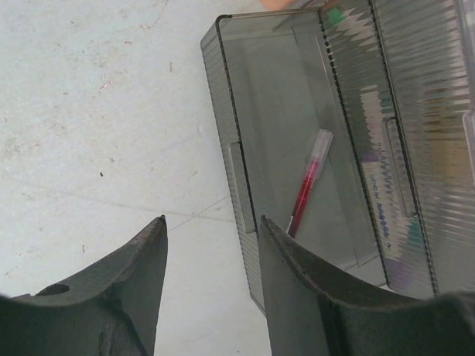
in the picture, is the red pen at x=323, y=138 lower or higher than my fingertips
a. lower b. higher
b
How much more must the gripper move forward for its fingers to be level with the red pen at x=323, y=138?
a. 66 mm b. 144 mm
b
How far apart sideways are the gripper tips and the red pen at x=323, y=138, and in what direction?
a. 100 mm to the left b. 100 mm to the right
b
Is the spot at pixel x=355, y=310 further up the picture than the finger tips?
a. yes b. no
b
